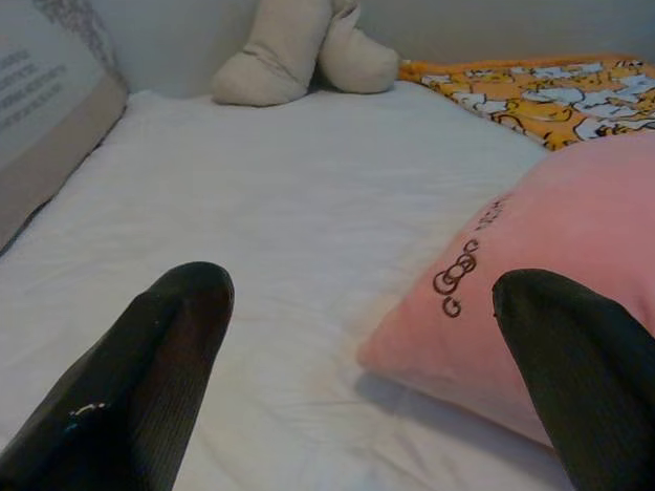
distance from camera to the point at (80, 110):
76.6 cm.
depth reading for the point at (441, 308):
27.8 cm.
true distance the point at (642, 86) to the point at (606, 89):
9.9 cm.
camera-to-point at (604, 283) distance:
22.9 cm.
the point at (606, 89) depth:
104.3 cm.
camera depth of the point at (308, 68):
105.1 cm.
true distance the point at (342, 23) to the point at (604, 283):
99.3 cm.
